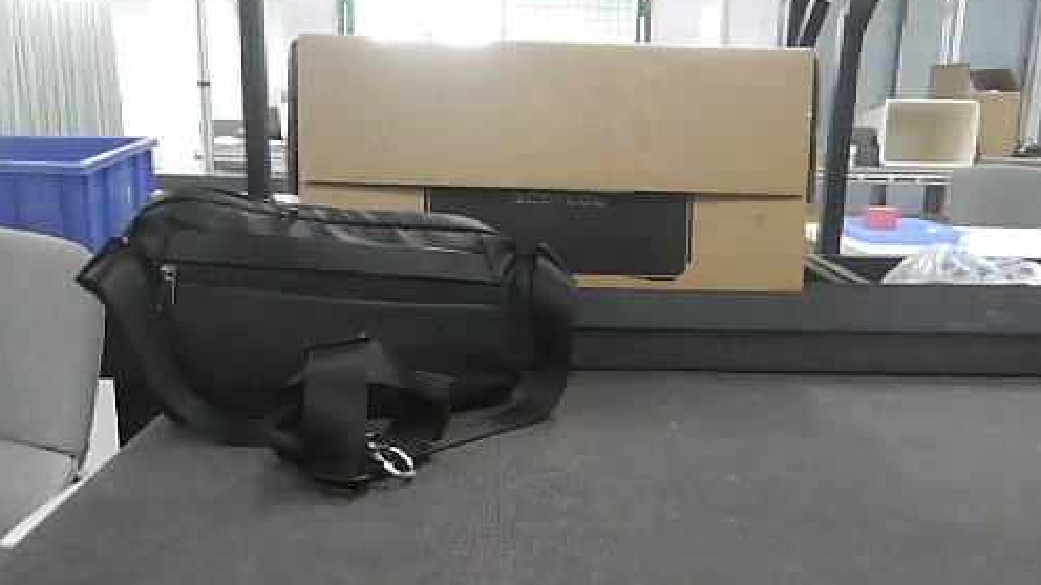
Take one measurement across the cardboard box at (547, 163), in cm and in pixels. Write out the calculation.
True size: about 45.2 cm
Edges: (297, 156), (809, 171)
Apparent size = sqrt((809 - 297)^2 + (171 - 156)^2) = 512 px
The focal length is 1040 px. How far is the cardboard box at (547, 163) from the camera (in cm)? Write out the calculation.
Distance = focal length * true size / apparent size = 1040 * 45.2 / 512 = 91.8 cm
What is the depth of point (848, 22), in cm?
156.4
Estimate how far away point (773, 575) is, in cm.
52.8
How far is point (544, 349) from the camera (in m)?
0.793
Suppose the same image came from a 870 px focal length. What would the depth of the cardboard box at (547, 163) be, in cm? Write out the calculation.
Distance = focal length * true size / apparent size = 870 * 45.2 / 512 = 76.8 cm
